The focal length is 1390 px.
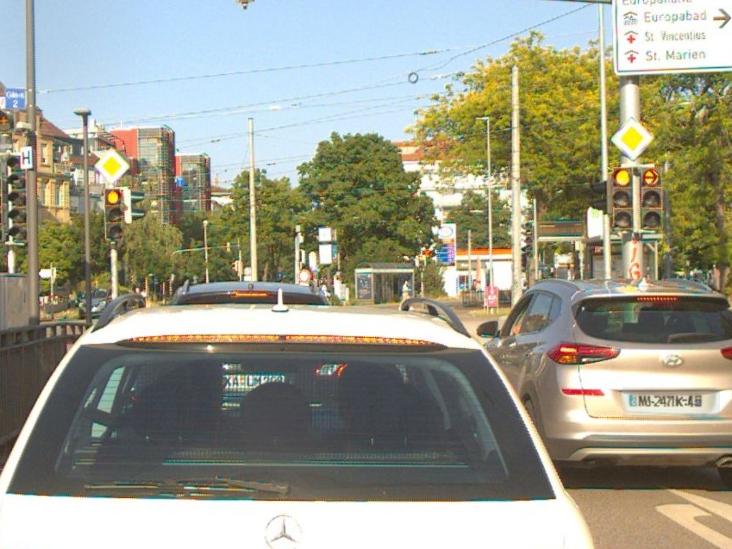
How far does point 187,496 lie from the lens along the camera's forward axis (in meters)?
3.31

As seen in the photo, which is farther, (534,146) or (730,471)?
(534,146)

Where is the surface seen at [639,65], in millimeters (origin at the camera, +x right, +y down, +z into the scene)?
(3721, -2711, 19290)

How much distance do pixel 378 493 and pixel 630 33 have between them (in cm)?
1680

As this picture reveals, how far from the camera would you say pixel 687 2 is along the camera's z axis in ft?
63.3

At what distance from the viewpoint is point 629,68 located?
1934 cm

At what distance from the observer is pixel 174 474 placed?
3.40m

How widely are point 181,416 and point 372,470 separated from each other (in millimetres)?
490

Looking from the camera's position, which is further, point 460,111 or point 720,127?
point 460,111

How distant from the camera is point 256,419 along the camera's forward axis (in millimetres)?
3380

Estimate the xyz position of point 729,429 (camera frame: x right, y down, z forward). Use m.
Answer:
(2.73, 1.11, 10.61)

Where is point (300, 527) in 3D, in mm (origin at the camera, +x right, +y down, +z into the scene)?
(-154, 567, 3257)

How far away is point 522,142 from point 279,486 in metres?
69.7

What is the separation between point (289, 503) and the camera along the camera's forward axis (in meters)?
3.27

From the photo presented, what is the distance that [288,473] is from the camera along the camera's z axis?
127 inches

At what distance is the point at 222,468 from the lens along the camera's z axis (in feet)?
11.0

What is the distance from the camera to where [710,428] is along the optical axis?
10.6 m

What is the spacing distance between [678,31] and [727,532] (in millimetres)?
11245

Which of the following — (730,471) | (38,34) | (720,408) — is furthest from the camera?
(38,34)

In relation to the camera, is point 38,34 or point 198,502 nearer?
point 198,502

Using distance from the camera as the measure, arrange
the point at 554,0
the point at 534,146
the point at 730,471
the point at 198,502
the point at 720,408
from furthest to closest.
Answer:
the point at 534,146, the point at 554,0, the point at 730,471, the point at 720,408, the point at 198,502

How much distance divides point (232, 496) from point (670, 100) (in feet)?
166

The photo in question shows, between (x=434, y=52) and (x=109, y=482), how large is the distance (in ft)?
90.9
